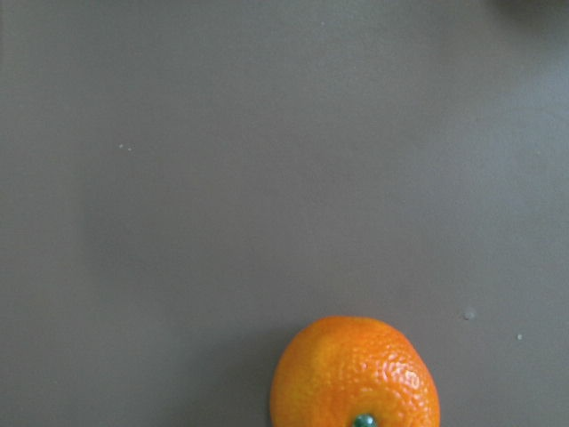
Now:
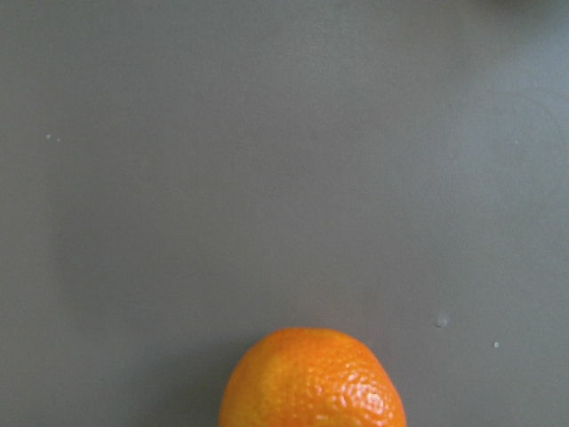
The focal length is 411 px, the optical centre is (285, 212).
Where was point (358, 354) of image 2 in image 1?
[396, 338]
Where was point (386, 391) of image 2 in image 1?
[421, 370]
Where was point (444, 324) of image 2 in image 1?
[471, 317]
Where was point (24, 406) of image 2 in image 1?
[97, 381]
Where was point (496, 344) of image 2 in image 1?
[519, 336]
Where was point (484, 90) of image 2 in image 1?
[509, 105]
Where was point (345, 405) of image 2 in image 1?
[386, 379]
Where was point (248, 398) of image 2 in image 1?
[301, 372]
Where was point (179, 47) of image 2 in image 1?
[235, 68]
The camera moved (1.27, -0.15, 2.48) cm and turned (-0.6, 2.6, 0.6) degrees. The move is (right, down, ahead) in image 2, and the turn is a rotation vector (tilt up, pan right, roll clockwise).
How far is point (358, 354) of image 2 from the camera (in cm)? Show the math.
In image 1: (396, 338)
Lens distortion: small
Without the rotation = (396, 338) rotated by (0.6, -2.6, -0.6) degrees = (377, 331)
Parallax in y = 331 − 354 = -23 px
Pixels from centre = 331 − 212 = 119 px
Depth = (focal length × move down − pixels from centre × move ahead) / parallax = (411 × (-0.15) − 119 × 2.48) / (-23) = (-61.65 − 295.12) / (-23) = -356.77 / (-23) = 15.5 cm
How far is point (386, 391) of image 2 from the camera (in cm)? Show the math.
In image 1: (421, 370)
Lens distortion: small
Without the rotation = (421, 370) rotated by (0.6, -2.6, -0.6) degrees = (402, 362)
Parallax in y = 362 − 391 = -29 px
Pixels from centre = 362 − 212 = 150 px
Depth = (focal length × move down − pixels from centre × move ahead) / parallax = (411 × (-0.15) − 150 × 2.48) / (-29) = (-61.65 − 372) / (-29) = -433.65 / (-29) = 15.0 cm
